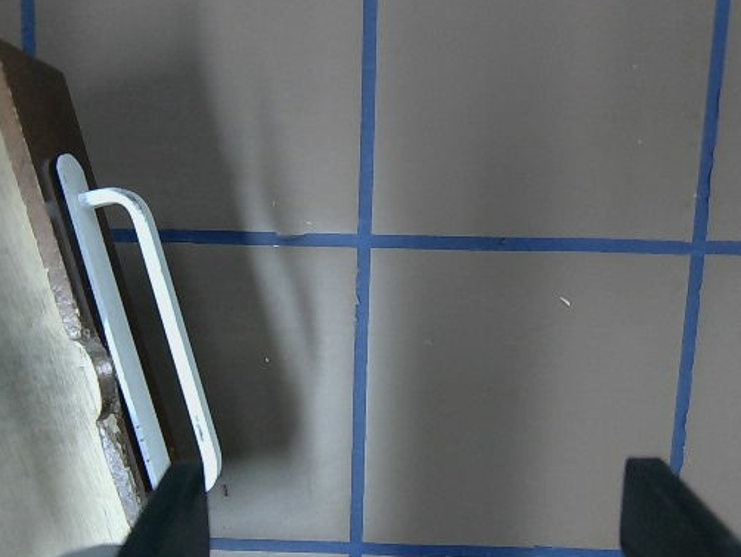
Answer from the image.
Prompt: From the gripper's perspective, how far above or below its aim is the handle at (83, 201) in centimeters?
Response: Up 5.3 cm

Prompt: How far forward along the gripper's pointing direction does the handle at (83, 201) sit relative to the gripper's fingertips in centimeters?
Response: 19.2 cm

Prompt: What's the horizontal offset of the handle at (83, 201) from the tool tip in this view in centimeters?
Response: Left 15.4 cm

